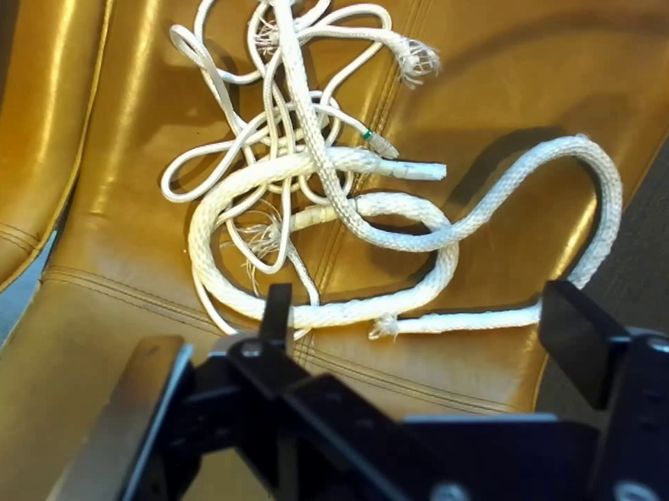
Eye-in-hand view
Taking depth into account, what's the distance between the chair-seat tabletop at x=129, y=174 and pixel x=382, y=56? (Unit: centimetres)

21.9

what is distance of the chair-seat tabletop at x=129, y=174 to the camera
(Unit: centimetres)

40.4

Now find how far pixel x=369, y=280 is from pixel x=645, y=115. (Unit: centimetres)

25.3

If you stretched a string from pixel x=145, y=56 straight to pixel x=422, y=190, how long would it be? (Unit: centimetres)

23.8

